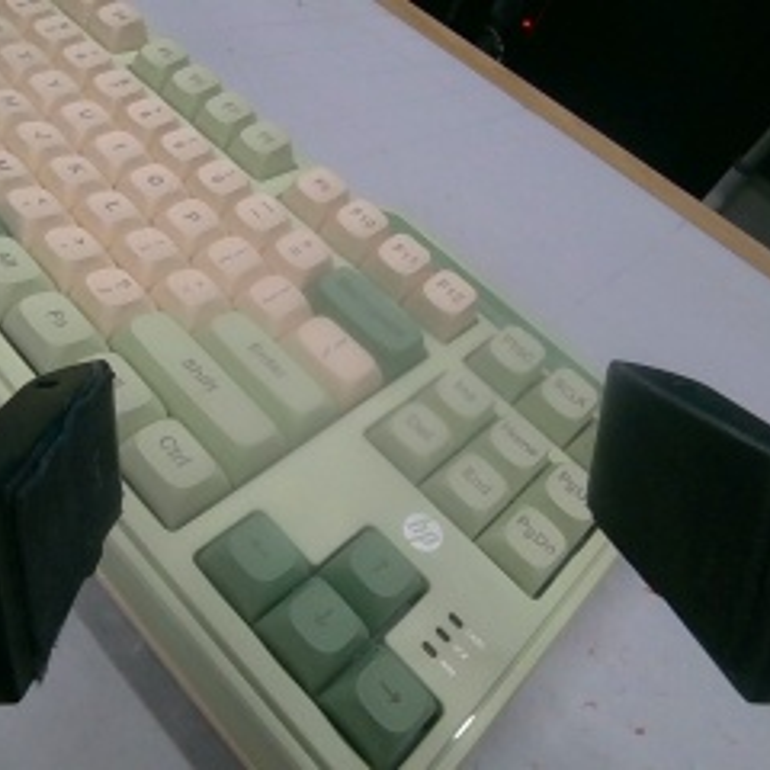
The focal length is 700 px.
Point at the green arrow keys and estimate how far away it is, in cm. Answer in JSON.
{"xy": [319, 620], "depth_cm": 14.0}
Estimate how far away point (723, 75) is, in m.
1.435
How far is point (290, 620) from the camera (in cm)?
13.9
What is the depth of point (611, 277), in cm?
32.9
